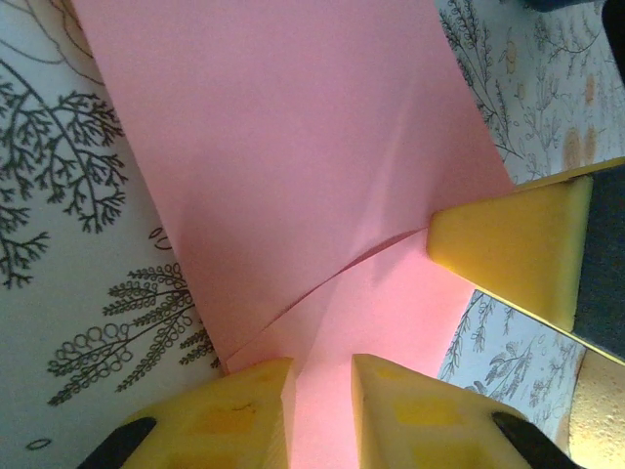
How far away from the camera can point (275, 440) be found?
0.205ft

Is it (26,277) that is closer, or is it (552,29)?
(26,277)

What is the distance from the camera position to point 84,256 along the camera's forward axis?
0.065m

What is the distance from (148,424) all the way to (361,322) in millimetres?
63

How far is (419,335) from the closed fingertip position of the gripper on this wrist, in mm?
49

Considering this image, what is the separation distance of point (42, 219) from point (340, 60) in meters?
0.076

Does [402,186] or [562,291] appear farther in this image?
[402,186]

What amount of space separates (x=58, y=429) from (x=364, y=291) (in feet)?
0.247

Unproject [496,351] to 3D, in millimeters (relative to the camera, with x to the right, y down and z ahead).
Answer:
(88, 57, 185)

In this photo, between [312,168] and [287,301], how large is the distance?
0.033 metres

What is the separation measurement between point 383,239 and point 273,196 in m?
0.039

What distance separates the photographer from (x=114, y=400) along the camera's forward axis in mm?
70

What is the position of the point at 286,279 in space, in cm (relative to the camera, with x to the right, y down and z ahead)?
(-0.7, 1.1, 9.2)

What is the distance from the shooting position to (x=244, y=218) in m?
0.084

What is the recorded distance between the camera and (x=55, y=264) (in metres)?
0.062

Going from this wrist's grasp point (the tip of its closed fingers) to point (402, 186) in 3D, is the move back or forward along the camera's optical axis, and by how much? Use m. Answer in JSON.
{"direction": "forward", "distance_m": 0.021}

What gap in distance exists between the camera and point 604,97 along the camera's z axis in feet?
0.920

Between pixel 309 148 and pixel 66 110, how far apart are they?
51mm

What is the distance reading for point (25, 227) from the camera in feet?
0.194

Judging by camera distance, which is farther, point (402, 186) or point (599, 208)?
point (402, 186)

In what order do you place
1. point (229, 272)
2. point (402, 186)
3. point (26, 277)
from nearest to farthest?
point (26, 277), point (229, 272), point (402, 186)

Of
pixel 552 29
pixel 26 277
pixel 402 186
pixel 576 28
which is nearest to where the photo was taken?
pixel 26 277

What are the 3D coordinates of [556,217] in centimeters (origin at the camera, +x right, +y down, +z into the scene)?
(5.5, -0.4, 8.6)

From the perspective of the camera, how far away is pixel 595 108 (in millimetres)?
265

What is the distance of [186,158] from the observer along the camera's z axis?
75 millimetres

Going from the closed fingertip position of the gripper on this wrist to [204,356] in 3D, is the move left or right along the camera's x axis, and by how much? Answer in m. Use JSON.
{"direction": "left", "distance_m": 0.026}

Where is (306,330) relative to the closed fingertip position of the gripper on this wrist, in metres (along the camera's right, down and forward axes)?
(-0.004, -0.010, 0.004)
